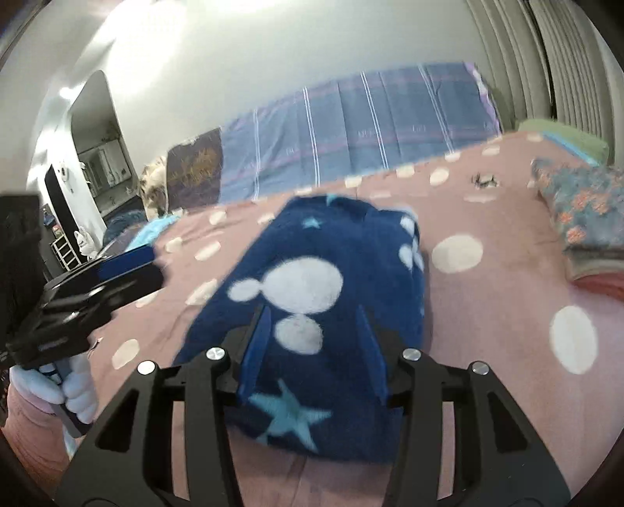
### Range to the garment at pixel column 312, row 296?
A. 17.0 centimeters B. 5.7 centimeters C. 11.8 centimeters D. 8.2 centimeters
A.

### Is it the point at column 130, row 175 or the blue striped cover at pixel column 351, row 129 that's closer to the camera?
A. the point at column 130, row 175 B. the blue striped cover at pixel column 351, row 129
B.

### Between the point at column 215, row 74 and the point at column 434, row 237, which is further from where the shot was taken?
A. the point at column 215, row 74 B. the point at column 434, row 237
A.

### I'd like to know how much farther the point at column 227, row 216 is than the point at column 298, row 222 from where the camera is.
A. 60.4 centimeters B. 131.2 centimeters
A.

